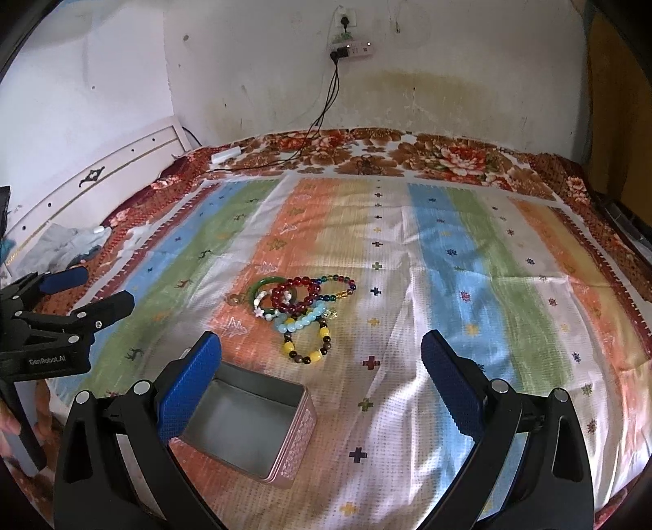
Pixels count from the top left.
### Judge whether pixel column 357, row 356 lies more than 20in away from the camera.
no

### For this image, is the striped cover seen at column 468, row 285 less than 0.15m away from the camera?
no

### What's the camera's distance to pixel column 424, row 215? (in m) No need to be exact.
0.52m

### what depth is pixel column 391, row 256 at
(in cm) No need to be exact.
41cm

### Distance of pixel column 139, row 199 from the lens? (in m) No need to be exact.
0.76m

